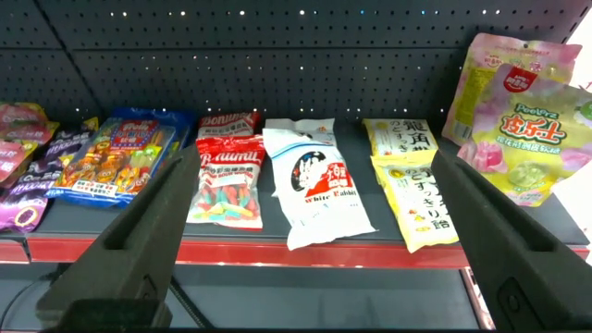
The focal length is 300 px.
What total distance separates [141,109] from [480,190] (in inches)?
25.79

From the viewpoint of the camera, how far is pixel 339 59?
0.549 meters

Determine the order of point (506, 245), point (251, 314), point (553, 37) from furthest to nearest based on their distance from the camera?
point (251, 314)
point (553, 37)
point (506, 245)

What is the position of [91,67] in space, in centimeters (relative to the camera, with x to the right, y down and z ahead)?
(-39.2, -19.7, 57.3)

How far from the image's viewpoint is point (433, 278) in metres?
0.820

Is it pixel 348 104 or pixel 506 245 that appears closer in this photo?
pixel 506 245

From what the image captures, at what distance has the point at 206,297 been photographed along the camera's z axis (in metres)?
0.779

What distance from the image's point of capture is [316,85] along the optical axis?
0.587 m

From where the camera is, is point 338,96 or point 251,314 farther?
point 251,314

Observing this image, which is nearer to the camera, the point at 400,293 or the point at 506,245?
the point at 506,245

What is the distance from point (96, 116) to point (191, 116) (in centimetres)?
21.3

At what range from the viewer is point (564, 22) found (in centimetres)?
49.3

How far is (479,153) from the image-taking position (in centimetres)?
50.0

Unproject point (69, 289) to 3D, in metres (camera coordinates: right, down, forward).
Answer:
(-0.051, 0.026, 0.067)

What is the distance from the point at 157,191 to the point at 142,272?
0.100 ft

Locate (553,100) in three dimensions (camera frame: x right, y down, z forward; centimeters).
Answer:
(36.5, -10.1, 43.0)

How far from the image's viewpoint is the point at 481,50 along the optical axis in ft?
1.676

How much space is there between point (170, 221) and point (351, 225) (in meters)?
0.374

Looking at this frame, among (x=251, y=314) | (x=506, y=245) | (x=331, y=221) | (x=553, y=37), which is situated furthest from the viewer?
(x=251, y=314)

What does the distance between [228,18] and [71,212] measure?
414 mm

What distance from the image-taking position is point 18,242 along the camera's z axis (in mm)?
482

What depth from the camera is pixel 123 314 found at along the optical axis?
6.2 cm

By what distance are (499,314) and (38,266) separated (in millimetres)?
1064
